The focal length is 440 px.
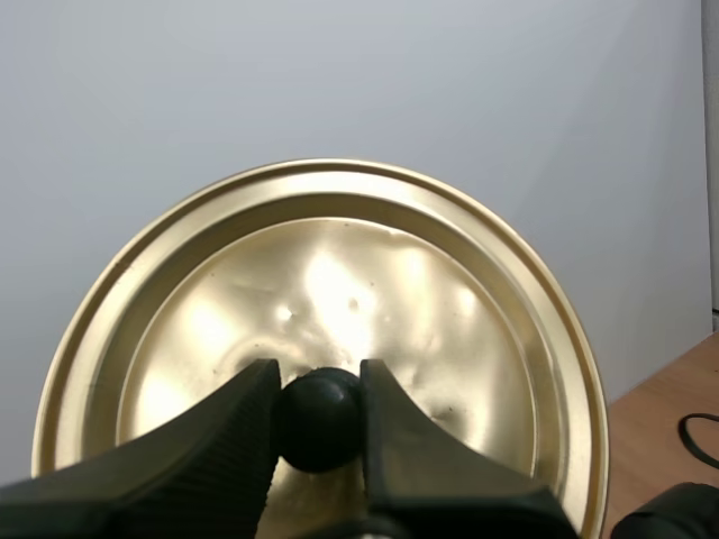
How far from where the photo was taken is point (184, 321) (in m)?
0.15

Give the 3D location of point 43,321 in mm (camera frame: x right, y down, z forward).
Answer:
(-247, 41, 330)

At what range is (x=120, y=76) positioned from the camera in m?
0.31

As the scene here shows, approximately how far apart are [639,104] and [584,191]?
13.0 centimetres

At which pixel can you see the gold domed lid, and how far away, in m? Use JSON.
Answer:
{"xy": [449, 338], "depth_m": 0.150}

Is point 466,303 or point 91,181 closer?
point 466,303

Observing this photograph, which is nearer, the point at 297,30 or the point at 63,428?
the point at 63,428

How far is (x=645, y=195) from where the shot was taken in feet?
1.93

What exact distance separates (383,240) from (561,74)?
1.424ft

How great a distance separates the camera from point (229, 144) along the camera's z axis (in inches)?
13.92

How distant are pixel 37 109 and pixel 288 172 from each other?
9.96 inches

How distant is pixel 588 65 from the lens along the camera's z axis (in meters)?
0.49

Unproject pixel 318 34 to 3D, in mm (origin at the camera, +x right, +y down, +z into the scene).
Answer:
(-41, -195, 360)

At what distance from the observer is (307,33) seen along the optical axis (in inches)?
14.03

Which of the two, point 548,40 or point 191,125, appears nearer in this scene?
point 191,125

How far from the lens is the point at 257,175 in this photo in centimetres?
15.7

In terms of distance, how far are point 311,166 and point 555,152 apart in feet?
1.41

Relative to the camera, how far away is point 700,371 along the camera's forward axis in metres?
0.69
